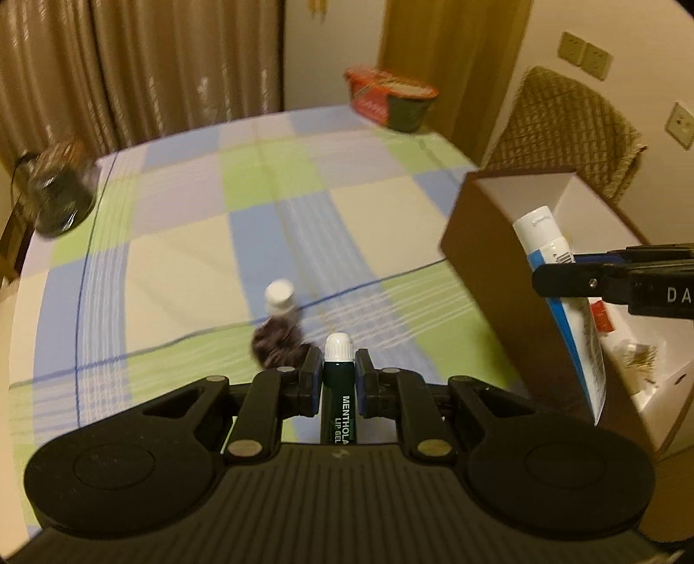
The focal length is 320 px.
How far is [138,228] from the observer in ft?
1.270

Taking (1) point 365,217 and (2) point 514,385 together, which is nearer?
(2) point 514,385

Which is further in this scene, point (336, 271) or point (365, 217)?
point (365, 217)

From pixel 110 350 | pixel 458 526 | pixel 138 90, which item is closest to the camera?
pixel 458 526

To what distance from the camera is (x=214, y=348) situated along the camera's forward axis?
0.298 m

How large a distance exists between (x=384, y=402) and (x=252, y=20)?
1.506 meters

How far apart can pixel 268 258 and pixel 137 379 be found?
0.203m

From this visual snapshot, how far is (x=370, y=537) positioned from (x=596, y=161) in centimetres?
92.3

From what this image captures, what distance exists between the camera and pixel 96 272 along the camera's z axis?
1.105 ft

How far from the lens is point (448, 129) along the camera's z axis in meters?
0.897

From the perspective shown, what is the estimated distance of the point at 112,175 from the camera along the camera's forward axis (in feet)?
1.510

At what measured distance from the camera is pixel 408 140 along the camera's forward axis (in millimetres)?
575

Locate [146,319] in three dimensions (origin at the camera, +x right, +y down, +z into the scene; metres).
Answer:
(-0.213, 0.046, 0.308)

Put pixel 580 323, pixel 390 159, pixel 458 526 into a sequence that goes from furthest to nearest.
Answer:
pixel 390 159 > pixel 580 323 > pixel 458 526

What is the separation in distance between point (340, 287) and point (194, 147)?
1.324ft

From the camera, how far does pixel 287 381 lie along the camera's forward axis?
0.368 ft

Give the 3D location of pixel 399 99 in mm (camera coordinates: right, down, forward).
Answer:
(106, -324, 522)

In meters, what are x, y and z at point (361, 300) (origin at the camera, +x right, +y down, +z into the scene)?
(0.022, 0.025, 0.347)

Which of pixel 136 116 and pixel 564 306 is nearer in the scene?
pixel 564 306

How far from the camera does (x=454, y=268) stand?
14.99 inches

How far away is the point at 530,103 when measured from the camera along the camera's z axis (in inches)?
28.61

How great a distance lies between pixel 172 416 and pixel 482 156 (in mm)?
1188

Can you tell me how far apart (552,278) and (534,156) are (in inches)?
33.24
